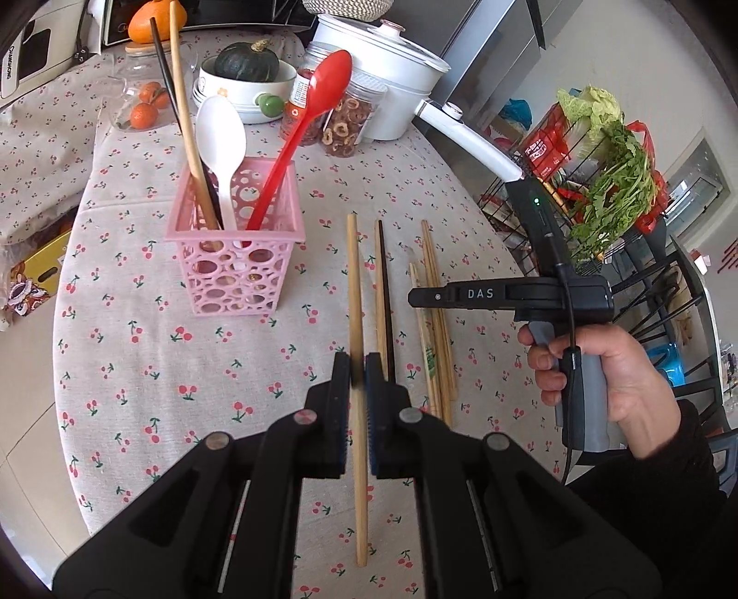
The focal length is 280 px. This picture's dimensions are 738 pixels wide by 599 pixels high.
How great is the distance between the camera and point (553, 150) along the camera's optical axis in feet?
1.30

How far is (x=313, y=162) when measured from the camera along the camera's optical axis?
34.3cm

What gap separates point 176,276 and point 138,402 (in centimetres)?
10.8

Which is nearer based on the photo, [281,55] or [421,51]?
[421,51]

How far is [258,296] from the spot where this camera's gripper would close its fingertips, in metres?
0.10

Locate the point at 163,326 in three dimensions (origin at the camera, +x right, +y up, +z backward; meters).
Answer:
(-0.149, -0.028, -0.180)

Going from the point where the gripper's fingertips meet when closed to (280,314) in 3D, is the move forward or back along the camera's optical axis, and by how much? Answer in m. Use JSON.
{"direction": "forward", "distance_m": 0.096}

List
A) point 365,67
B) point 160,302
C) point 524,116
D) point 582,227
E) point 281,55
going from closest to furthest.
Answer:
point 160,302, point 365,67, point 582,227, point 281,55, point 524,116

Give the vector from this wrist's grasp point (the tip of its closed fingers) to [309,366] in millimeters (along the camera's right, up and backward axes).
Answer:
(-36, -25, -83)

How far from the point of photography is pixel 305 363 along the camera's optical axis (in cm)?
21.3

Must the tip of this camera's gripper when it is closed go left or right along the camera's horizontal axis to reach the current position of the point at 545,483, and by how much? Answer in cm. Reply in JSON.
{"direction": "right", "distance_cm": 4.5}

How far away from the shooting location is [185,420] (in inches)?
6.10

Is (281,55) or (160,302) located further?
(281,55)

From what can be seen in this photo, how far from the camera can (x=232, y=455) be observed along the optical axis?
6.0 cm

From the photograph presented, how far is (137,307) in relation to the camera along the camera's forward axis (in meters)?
0.18

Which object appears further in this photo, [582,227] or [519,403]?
[582,227]

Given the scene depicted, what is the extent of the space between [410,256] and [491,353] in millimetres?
146

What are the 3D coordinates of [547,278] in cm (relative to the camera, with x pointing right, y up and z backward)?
(12.2, 0.7, -15.2)

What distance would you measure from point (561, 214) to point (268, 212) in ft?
1.69

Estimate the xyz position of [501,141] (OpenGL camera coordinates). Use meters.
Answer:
(1.302, 1.340, -2.060)

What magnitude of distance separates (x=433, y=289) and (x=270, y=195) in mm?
154

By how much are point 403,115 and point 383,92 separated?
0.11 meters

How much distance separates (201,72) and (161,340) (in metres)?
0.35

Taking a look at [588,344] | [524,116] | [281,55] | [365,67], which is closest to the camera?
[588,344]

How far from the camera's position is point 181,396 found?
0.16 meters

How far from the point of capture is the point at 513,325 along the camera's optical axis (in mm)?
331

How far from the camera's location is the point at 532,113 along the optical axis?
6.020ft
